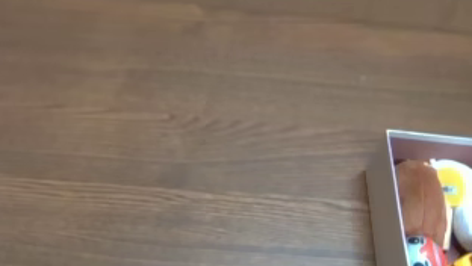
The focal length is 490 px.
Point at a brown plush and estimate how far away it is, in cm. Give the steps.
Location: (421, 188)
Edge pixels: (416, 160), (427, 235)
Apparent size = sqrt((427 - 416)^2 + (235 - 160)^2) = 76 px
Real size: about 9.0 cm
Depth = focal length * real size / apparent size = 490 * 9.0 / 76 = 58.0 cm
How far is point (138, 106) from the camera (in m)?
0.695
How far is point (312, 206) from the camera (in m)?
0.635
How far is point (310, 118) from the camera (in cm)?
72.3
